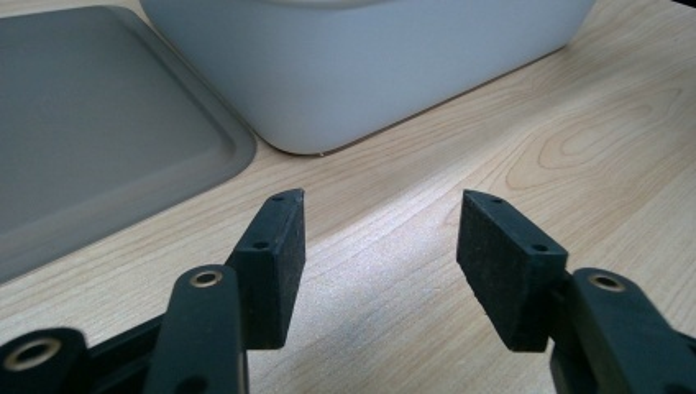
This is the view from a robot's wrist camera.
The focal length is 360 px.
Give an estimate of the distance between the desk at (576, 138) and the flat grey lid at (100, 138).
0.27 m
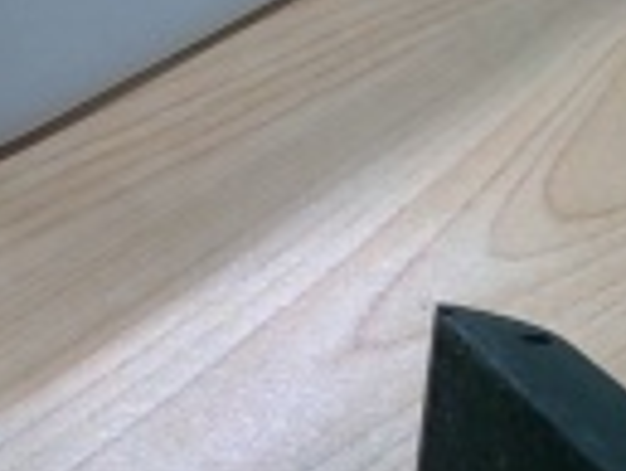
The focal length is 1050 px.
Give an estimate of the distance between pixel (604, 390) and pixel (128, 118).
0.12 m
